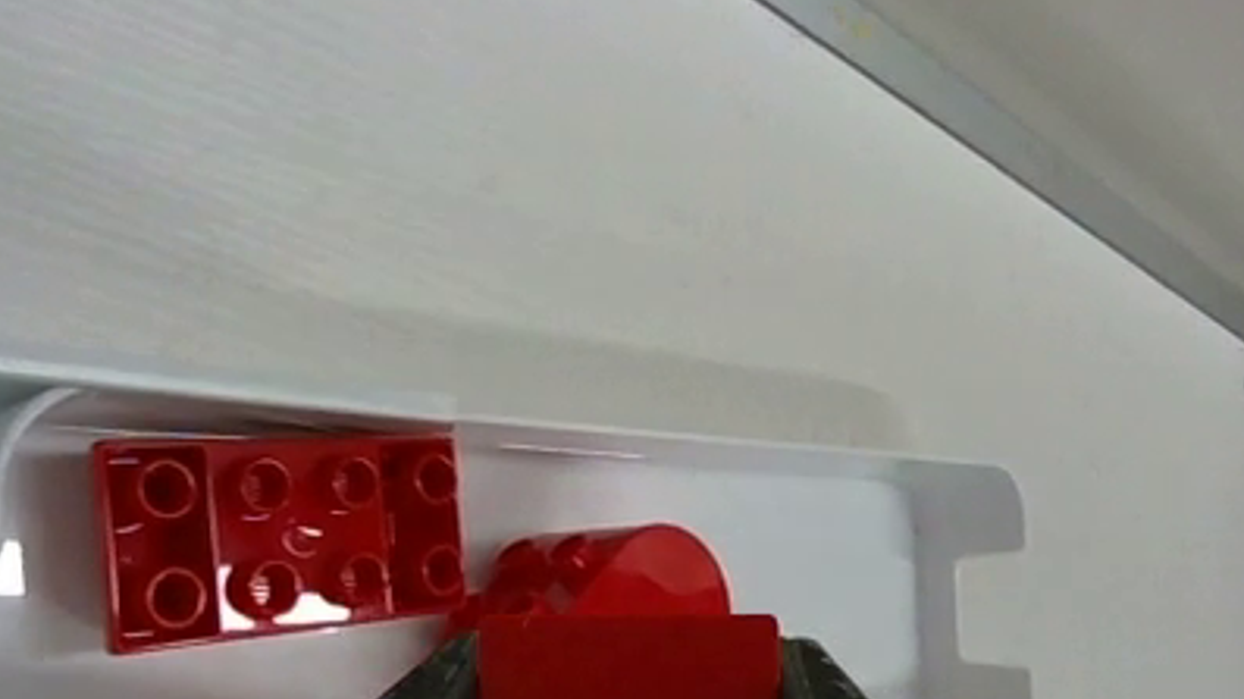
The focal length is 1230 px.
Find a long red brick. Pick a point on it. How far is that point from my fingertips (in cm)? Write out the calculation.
Where the fingertips would meet: pixel (654, 665), depth ≈ 14.9 cm
Long red brick: pixel (283, 537), depth ≈ 19.5 cm
Forward = object depth - fingertip depth = 19.5 - 14.9 = 4.6 cm
Right of the fingertips ≈ -6.1 cm
Down from the fingertips ≈ -1.5 cm
Total distance = √(forward² + right² + down²) = √(4.6² + (-6.1)² + (-1.5)²) = 7.8 cm
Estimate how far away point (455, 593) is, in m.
0.216
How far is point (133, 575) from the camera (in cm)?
17.9
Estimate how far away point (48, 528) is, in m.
0.185
